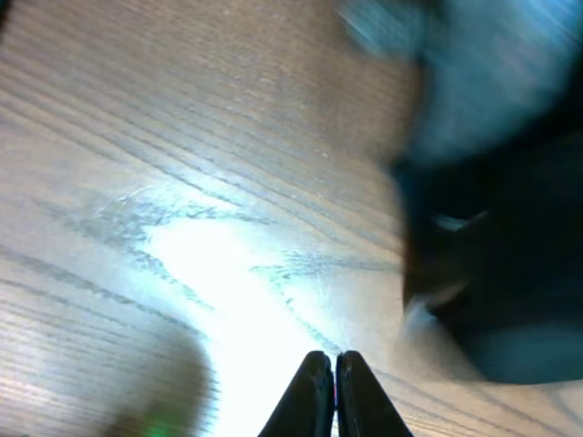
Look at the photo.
please estimate depth for the spot at column 329, row 331
Give it in m.
=> 0.267 metres.
depth check: the spot at column 60, row 308 vs the spot at column 18, row 18, which is farther
=> The spot at column 60, row 308.
What distance separates the spot at column 481, row 215 from the camera? Give it in m.
=> 0.241 metres.
Would the spot at column 106, row 187 be more than 0.1 metres from the camera in this shot?
=> Yes.
Distance of the spot at column 60, row 308 relative to the spot at column 18, row 18? Give it in m.
=> 0.156 metres.
Report the depth value at the spot at column 174, row 159. Give it in m.
=> 0.240 metres.
